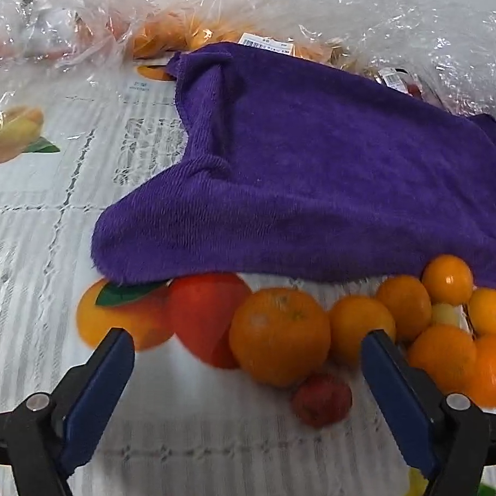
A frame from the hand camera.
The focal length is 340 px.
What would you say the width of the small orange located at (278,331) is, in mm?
39 millimetres, roughly.

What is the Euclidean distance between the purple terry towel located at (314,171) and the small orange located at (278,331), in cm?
Around 13.8 centimetres, point to point.

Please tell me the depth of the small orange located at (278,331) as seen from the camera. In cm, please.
12.2 centimetres from the camera.

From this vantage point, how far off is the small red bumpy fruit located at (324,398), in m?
Depth: 0.119 metres.

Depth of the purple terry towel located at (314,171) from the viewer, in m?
0.226 metres from the camera.

